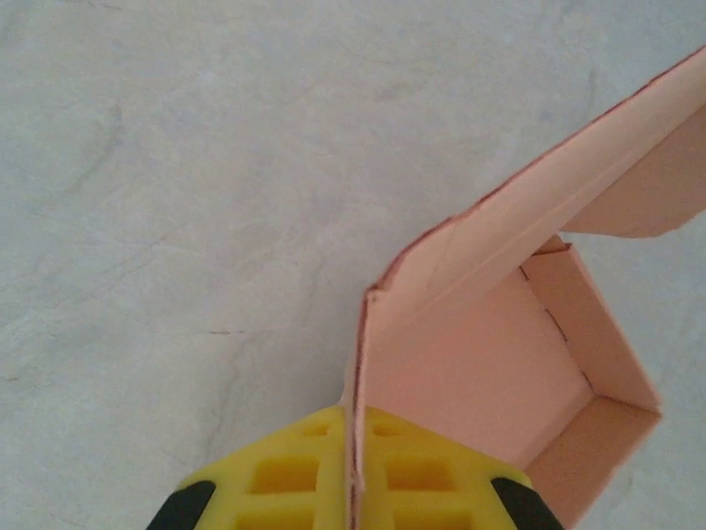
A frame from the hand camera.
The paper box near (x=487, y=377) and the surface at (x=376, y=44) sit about 231 mm from each other.
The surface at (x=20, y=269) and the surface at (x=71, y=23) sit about 146 mm from each other.
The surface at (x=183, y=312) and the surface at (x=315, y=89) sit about 160 mm from each other.
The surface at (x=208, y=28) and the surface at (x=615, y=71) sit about 320 mm from each other.
